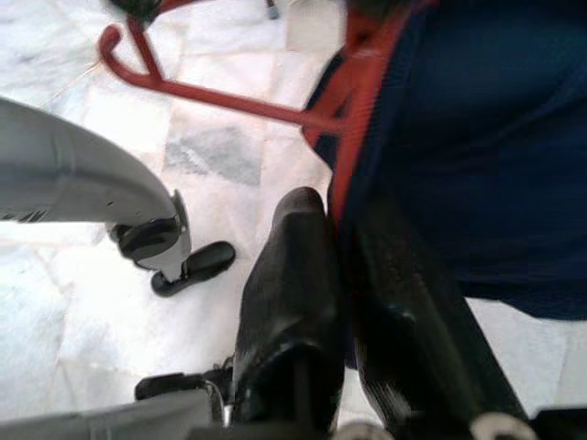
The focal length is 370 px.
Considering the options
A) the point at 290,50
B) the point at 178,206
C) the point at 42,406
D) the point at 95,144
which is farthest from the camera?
the point at 290,50

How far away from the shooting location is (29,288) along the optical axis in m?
0.820

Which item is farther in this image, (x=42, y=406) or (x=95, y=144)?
(x=42, y=406)

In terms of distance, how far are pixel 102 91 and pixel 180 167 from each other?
1.057ft

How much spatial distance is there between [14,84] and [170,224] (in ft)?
2.816

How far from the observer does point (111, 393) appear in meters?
0.747

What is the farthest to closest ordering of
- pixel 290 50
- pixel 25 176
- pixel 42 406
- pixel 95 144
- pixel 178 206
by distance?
pixel 290 50 → pixel 42 406 → pixel 178 206 → pixel 95 144 → pixel 25 176

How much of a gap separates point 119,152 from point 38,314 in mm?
644

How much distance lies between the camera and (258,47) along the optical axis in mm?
1001

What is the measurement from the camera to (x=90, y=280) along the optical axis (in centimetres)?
81.9

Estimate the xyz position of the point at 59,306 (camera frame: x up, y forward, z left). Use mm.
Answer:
(-205, 805, 514)

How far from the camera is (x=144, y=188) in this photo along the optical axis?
409 millimetres

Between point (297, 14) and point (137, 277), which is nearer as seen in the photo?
point (137, 277)

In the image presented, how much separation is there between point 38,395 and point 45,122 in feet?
2.370

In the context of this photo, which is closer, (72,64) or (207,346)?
(207,346)

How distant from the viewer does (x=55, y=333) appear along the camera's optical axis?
788 mm

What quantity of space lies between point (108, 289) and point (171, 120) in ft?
1.420

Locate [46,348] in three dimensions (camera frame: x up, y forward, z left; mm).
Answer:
(-288, 780, 526)

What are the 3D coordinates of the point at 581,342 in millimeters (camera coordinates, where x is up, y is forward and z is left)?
(-273, 778, -606)

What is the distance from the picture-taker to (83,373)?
76.1 cm

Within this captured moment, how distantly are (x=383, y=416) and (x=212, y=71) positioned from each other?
1024 millimetres

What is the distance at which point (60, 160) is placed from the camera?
0.297 meters

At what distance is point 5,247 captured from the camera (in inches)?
33.47
